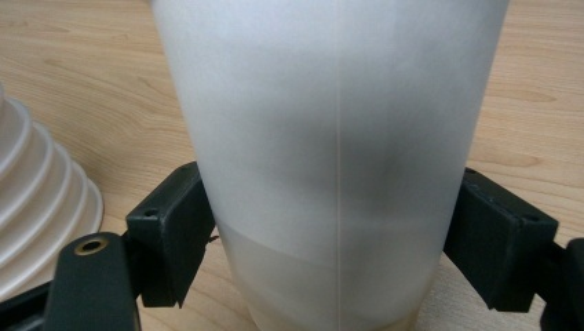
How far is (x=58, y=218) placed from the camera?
4.94 inches

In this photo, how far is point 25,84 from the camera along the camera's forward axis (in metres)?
0.253

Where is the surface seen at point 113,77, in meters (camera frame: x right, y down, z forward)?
(-0.148, -0.072, 0.247)

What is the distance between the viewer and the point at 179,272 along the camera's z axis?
0.071m

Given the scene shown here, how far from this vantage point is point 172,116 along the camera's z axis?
0.204 metres

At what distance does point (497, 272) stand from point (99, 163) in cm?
19.9

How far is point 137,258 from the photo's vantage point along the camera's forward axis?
0.217 feet

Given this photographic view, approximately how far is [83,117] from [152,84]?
0.176 ft

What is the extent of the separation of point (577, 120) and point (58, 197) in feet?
0.871

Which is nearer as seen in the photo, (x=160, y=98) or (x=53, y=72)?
(x=160, y=98)

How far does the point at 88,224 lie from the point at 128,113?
0.097 m

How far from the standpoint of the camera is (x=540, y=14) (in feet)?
0.828

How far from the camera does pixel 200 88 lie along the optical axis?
0.055 metres

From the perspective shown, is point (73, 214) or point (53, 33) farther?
point (53, 33)

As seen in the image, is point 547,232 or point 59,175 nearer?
point 547,232

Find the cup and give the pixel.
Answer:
(331, 159)

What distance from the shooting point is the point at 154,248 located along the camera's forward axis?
66 mm

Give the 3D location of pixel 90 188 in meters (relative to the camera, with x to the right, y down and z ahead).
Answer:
(-0.103, 0.012, 0.151)
